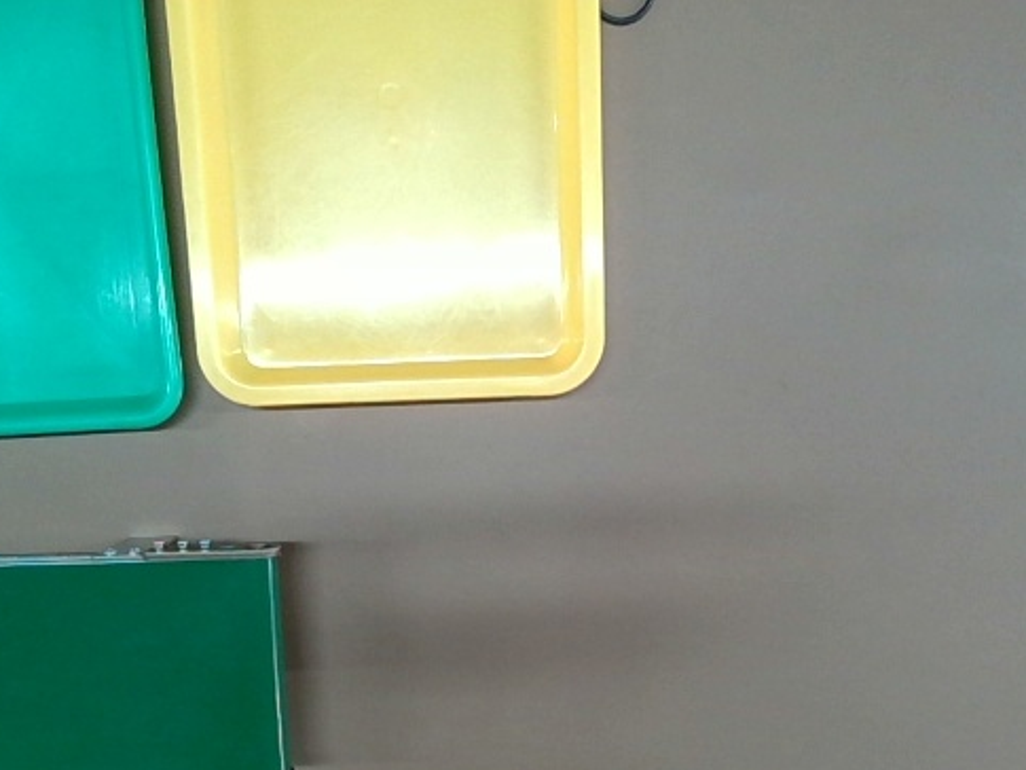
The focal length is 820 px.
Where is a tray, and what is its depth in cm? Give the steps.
Pixel: (394, 155)
Endpoints: (184, 202), (598, 195)
Span in the image = √((598 - 184)² + (202 - 195)²) = 414 px
True span ≈ 26.4 cm
Distance from the camera = focal length × true span / span in the image = 820 × 26.4 / 414 = 52.3 cm
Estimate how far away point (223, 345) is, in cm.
53.7
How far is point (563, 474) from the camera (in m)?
0.572
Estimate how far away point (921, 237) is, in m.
0.550
